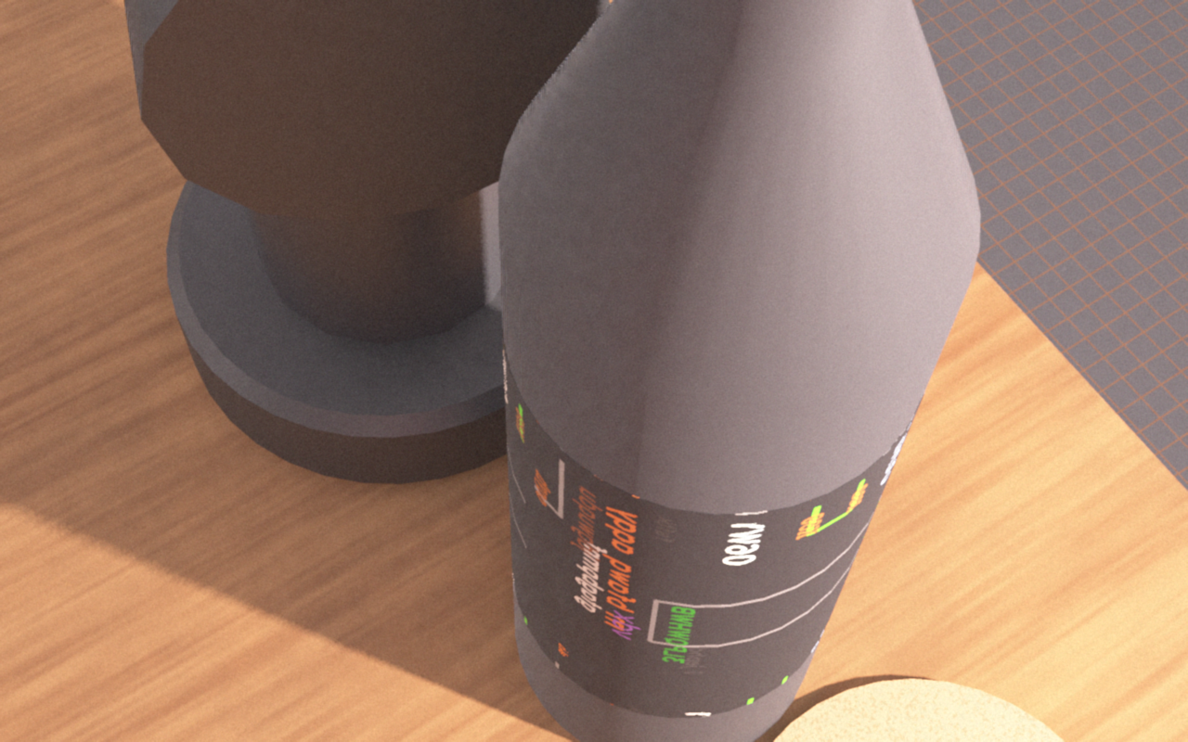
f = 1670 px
[INFO] sensor-to-spot at pixel (x=278, y=735) distance: 0.407 m
[INFO] depth at the spot at pixel (x=925, y=26): 1.690 m
[INFO] the spot at pixel (x=361, y=222) rearward offset from the spot at pixel (x=956, y=275): 0.124 m
[INFO] the spot at pixel (x=664, y=131) distance from lens: 0.221 m
[INFO] camera range to the spot at pixel (x=562, y=211): 0.241 m
[INFO] real distance the spot at pixel (x=278, y=735) to the spot at pixel (x=664, y=131): 0.238 m
[INFO] Euclidean the spot at pixel (x=956, y=275)–the spot at pixel (x=562, y=211): 0.060 m
[INFO] point-to-point distance the spot at pixel (x=361, y=222)–the spot at pixel (x=925, y=26): 1.408 m
